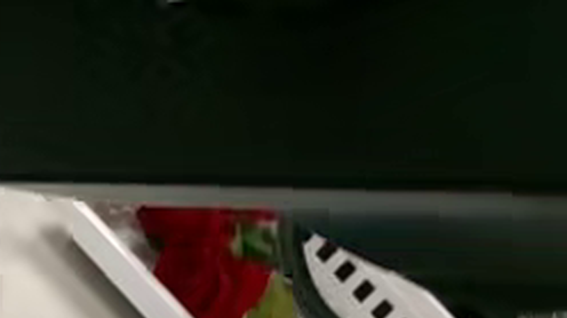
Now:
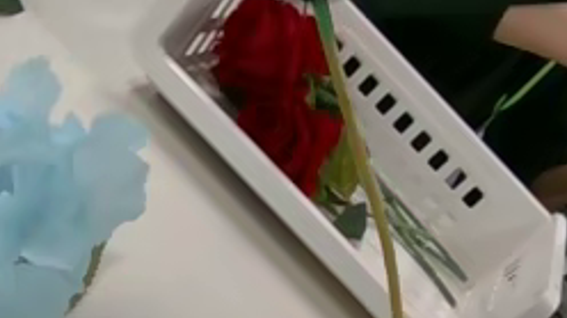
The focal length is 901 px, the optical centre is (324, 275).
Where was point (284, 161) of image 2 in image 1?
[203, 312]
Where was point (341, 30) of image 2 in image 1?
hidden
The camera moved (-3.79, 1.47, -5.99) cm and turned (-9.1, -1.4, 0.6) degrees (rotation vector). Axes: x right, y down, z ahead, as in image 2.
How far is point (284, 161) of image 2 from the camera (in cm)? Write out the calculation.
Same point in image 1: (203, 312)
Lens distortion: small
With the camera's turn undone = (203, 312) rotated by (9.1, 1.4, -0.6) degrees = (224, 170)
Disparity in x = 224 - 284 = -60 px
Pixels from centre = 224 - 324 = -100 px
Depth = (focal length * move right - pixels from centre * move ahead) / disparity = (901 * (-3.79) - (-100) * (-5.99)) / (-60) = (-3414.79 - 599) / (-60) = -4013.79 / (-60) = 66.9 cm
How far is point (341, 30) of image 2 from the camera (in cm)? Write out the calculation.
Same point in image 1: hidden, so can't triangulate
Estimated depth ~ 86.7 cm
